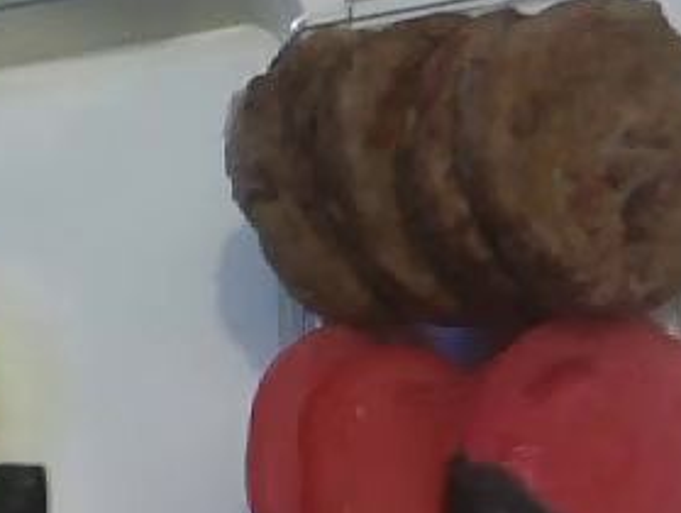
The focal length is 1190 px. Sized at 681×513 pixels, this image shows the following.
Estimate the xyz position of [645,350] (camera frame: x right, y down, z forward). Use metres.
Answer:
(0.083, 0.026, 0.334)

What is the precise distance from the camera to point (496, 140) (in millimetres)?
315

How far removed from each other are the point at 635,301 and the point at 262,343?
118 millimetres

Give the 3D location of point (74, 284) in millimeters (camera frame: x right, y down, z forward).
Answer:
(-91, 10, 403)

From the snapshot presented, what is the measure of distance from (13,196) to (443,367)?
0.577 ft

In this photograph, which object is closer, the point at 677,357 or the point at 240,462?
the point at 677,357

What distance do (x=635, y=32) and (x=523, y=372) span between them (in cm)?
10.0

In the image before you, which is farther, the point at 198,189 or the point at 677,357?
the point at 198,189

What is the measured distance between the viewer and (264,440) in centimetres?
29.6

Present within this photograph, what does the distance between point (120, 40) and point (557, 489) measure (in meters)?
0.228

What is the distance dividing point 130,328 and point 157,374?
20 mm

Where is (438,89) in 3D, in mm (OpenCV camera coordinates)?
(26, -45, 329)

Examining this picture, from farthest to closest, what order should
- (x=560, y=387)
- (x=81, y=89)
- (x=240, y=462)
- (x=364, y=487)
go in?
1. (x=81, y=89)
2. (x=240, y=462)
3. (x=560, y=387)
4. (x=364, y=487)

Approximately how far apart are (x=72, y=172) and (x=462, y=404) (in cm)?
17.2

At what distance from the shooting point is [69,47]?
435mm

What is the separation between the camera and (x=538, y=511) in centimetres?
10.6

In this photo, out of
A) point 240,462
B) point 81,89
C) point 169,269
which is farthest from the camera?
point 81,89

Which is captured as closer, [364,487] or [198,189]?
[364,487]

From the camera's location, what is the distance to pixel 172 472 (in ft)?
1.221

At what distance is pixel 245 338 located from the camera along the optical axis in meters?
0.383

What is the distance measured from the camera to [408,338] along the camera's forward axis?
1.132 ft

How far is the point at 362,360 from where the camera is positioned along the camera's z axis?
0.323 metres

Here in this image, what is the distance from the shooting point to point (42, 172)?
0.422 metres
